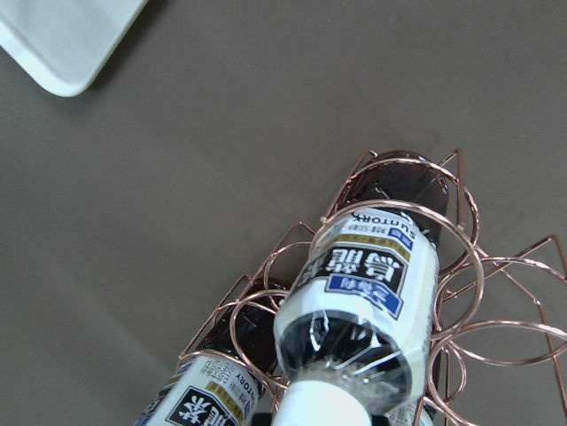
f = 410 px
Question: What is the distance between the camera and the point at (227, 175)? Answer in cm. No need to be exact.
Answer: 35 centimeters.

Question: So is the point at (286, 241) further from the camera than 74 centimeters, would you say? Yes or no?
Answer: No.

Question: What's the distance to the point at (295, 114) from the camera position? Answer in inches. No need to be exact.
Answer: 12 inches.

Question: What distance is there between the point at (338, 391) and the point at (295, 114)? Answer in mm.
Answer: 212 millimeters.

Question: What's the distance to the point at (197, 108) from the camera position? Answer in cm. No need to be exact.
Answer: 33 centimeters.

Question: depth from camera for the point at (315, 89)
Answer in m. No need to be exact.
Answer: 0.30 meters.

